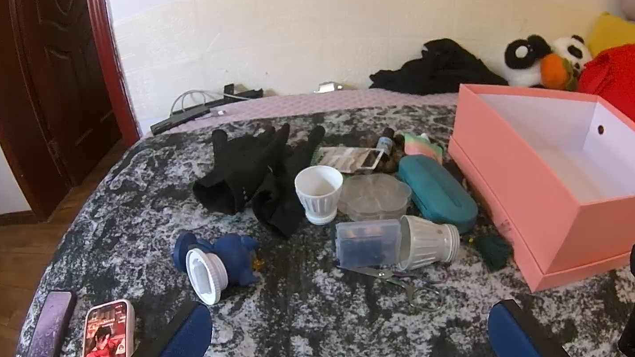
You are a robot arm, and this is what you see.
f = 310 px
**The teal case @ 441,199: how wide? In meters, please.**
0.062 meters

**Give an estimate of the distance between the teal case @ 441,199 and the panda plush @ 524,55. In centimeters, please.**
61.5 centimeters

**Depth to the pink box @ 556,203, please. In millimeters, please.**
243 millimeters

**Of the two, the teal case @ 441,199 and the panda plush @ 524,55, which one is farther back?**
the panda plush

